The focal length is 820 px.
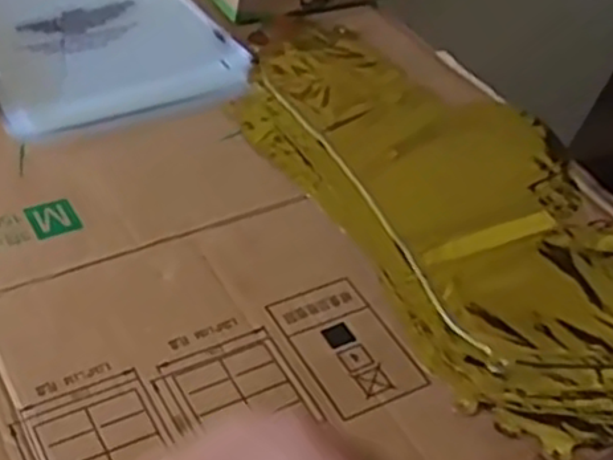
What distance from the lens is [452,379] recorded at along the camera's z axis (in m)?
0.541

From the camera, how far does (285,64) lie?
0.741 meters

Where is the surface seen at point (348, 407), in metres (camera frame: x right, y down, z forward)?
(0.022, 0.107, 0.508)

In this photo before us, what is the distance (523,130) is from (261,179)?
0.255 m

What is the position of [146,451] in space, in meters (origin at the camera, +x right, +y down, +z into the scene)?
(-0.091, 0.125, 0.451)

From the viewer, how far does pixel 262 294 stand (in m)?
0.547

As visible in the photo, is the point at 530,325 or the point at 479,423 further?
the point at 530,325

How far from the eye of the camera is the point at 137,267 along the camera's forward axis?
21.36 inches

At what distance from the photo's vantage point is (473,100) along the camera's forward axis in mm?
768

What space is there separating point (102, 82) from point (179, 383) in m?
0.293

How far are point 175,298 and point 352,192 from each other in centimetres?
17.6

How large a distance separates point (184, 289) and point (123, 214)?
3.15 inches

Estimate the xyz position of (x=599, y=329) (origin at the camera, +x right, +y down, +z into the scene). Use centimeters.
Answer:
(18.9, 6.8, 60.4)

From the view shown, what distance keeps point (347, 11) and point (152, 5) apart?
196 millimetres

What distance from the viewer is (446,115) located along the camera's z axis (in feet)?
2.515

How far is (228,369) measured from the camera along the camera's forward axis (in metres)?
0.501

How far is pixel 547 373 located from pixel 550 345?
0.072 feet

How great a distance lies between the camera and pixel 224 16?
2.560ft

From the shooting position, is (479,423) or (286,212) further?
(286,212)

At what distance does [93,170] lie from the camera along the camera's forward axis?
592mm
